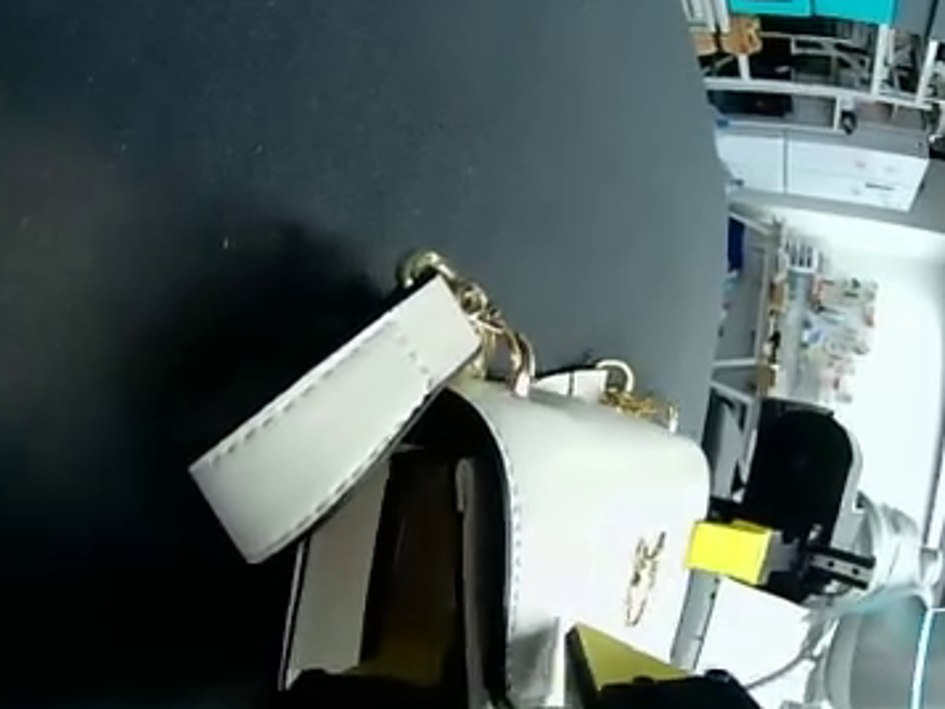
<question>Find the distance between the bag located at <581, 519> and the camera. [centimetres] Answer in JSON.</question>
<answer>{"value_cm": 13}</answer>
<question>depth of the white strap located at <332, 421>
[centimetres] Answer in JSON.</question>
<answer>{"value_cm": 8}</answer>
